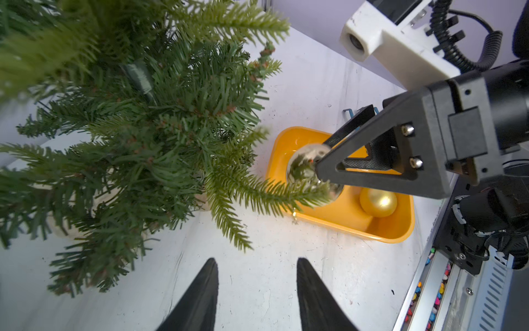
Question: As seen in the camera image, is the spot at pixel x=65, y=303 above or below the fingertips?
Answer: below

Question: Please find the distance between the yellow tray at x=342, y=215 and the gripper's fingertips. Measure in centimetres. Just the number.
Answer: 30.9

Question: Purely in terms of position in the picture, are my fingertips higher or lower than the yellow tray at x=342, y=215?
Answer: lower

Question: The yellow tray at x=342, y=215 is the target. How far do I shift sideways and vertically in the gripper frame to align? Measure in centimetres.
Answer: 15.8 to the right, 15.8 down

